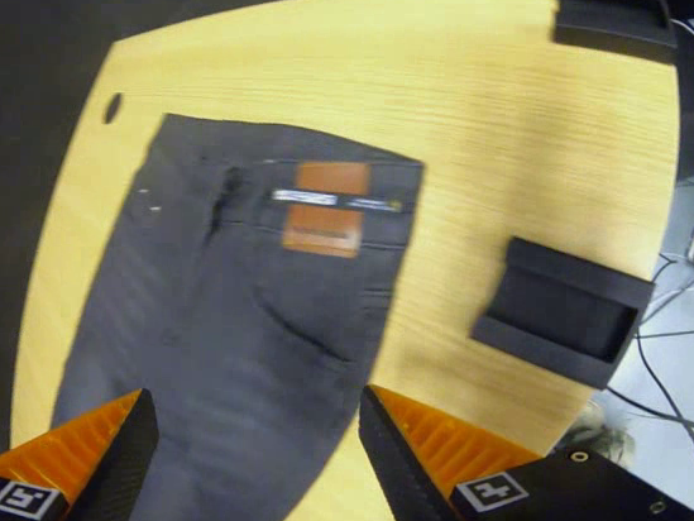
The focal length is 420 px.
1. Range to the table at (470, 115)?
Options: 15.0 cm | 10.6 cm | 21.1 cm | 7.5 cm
21.1 cm
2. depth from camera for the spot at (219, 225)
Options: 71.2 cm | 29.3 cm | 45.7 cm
29.3 cm
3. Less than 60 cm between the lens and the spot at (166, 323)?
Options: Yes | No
Yes
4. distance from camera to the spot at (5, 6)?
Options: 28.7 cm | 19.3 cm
28.7 cm
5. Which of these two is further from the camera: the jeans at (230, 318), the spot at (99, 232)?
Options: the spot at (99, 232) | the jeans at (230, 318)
the spot at (99, 232)
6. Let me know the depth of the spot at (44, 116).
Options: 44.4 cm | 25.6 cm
44.4 cm
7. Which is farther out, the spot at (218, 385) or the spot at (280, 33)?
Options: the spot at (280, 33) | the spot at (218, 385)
the spot at (280, 33)
